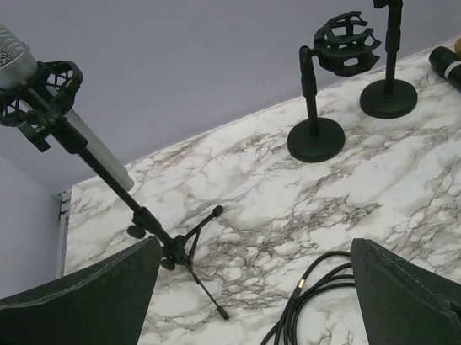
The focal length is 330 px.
1. would 28 cm of forward travel leave the gripper short of the tripod located at column 42, row 121
Write 1 for yes and 0 for no.
0
2. lateral delta fingertips to the tripod located at column 42, row 121
Give it in cm.
Left 19.4 cm
